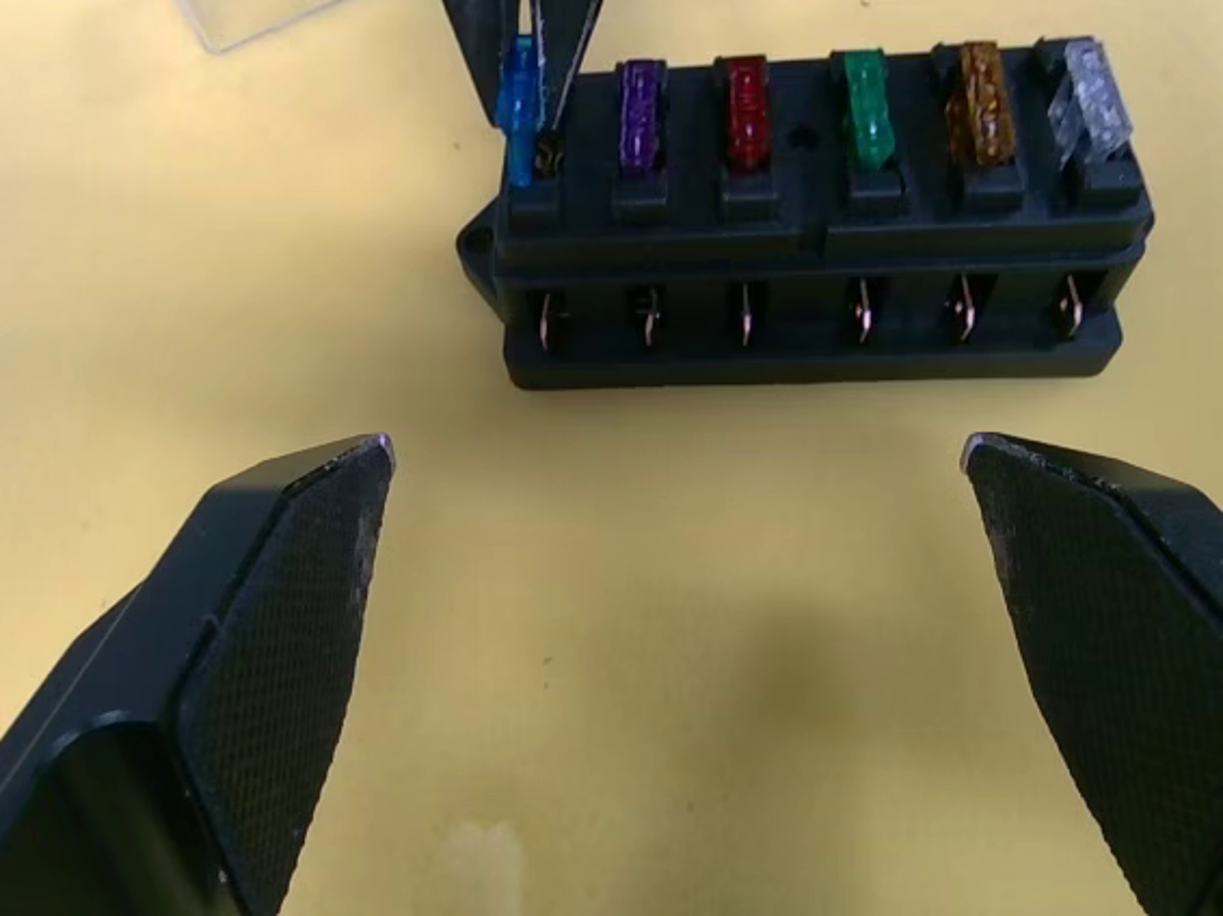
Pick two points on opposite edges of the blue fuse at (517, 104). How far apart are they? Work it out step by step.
Actual size ≈ 2.0 cm
Edges: (517, 37), (517, 184)
Size in pixels = 184 - 37 = 147 px
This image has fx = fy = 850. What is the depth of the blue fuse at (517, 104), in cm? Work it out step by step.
Depth = focal length · actual size / size in pixels = 850 · 2.0 / 147 = 11.6 cm
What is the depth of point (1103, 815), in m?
0.074
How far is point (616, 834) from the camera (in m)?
0.107
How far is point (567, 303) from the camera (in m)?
0.127
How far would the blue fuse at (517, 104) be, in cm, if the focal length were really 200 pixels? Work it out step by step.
Depth = focal length · actual size / size in pixels = 200 · 2.0 / 147 = 2.7 cm
